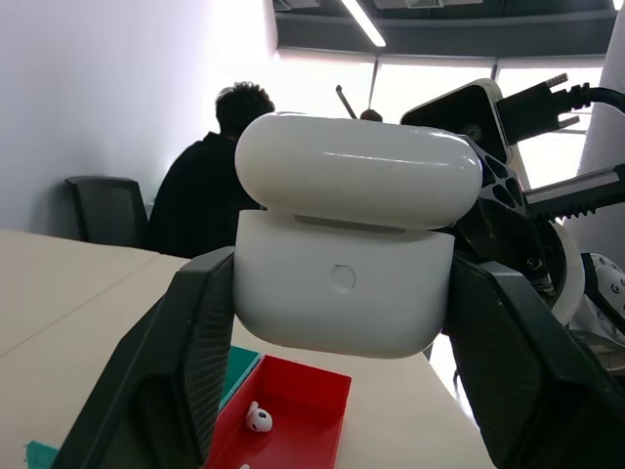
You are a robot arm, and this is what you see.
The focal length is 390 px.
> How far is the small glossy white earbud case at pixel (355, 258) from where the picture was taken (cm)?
8.6 cm
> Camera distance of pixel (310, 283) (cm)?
8.6 cm
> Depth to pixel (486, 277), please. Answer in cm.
7.7 cm
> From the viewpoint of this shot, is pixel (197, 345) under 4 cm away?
No
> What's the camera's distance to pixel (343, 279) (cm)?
8.6 cm
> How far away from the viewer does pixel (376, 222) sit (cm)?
8.2 cm
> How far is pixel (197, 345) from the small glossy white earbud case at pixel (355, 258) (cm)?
3.8 cm
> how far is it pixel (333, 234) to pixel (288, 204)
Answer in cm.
1.2 cm
